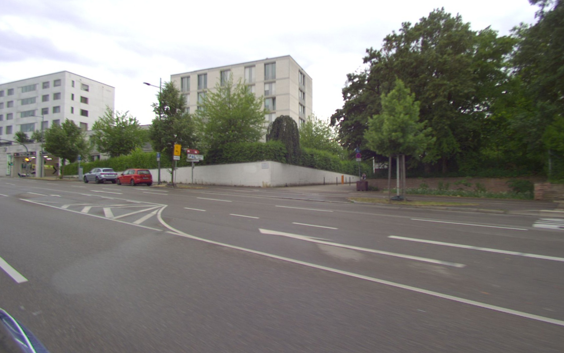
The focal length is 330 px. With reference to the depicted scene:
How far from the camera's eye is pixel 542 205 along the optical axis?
1442cm

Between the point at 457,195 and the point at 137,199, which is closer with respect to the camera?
the point at 137,199

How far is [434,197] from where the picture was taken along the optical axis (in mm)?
20191

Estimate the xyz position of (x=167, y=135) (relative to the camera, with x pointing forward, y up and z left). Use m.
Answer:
(27.96, 3.38, 9.75)

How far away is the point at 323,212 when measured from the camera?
13.1 metres

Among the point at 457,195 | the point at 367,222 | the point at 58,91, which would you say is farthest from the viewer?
the point at 58,91

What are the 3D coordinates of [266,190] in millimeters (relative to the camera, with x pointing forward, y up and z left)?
(27155, -1155, 1323)

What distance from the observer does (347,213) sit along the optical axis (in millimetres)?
12348

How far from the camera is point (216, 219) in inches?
428

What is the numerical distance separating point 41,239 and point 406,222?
9.70m

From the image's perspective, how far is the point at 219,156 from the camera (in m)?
33.0

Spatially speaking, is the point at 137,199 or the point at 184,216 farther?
the point at 137,199

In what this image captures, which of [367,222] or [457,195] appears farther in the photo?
[457,195]

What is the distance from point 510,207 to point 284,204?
9.98 meters

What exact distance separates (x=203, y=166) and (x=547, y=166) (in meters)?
28.8

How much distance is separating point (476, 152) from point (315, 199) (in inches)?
581

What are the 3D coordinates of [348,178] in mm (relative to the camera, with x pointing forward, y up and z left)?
(53628, -393, -10905)

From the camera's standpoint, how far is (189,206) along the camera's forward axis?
1549cm

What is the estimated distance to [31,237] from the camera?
26.4 ft

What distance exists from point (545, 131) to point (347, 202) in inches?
541

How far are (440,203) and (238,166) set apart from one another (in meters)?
19.7

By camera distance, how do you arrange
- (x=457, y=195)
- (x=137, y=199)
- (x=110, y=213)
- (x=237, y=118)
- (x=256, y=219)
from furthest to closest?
(x=237, y=118) > (x=457, y=195) > (x=137, y=199) > (x=110, y=213) > (x=256, y=219)

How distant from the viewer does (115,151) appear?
47.8 metres
